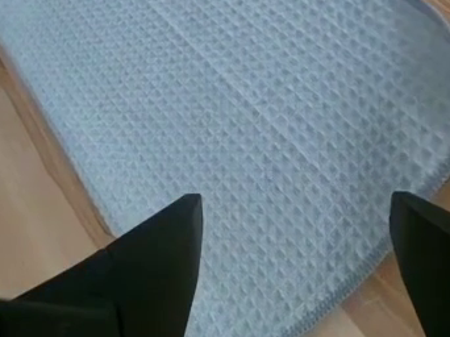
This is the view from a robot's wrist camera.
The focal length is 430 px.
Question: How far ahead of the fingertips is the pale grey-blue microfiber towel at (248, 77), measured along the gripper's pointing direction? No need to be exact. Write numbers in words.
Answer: Six inches.

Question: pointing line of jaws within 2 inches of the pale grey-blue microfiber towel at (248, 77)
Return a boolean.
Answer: True

